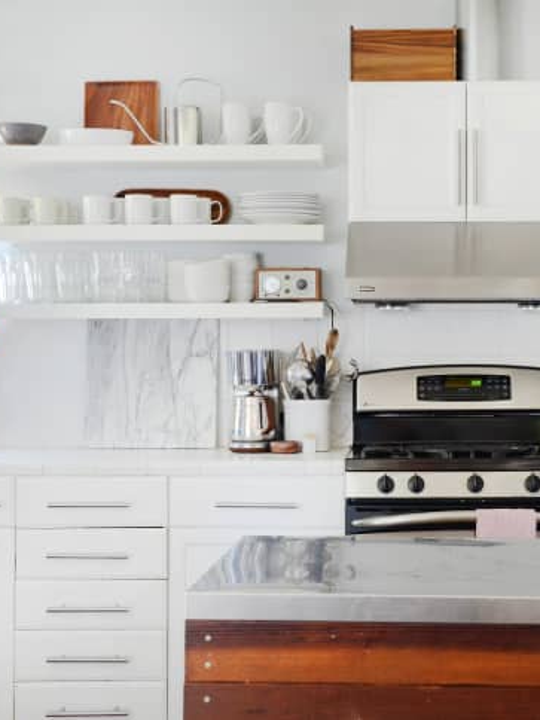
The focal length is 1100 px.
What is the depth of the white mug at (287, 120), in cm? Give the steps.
Edges: (262, 122), (307, 122)
Actual size: about 17.3 cm
Apparent size = 307 - 262 = 45 px
Distance = focal length * actual size / apparent size = 1100 * 17.3 / 45 = 422.9 cm
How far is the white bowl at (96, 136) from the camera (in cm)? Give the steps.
Edges: (58, 136), (133, 137)
Actual size: about 28.8 cm
Apparent size = sqrt((133 - 58)^2 + (137 - 136)^2) = 75 px
Distance = focal length * actual size / apparent size = 1100 * 28.8 / 75 = 422.4 cm
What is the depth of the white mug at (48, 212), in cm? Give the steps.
Edges: (30, 215), (65, 215)
Actual size: about 13.7 cm
Apparent size = 65 - 30 = 35 px
Distance = focal length * actual size / apparent size = 1100 * 13.7 / 35 = 430.6 cm
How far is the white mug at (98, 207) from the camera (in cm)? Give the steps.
Edges: (81, 208), (114, 208)
Actual size: about 12.8 cm
Apparent size = 114 - 81 = 33 px
Distance = focal length * actual size / apparent size = 1100 * 12.8 / 33 = 426.7 cm
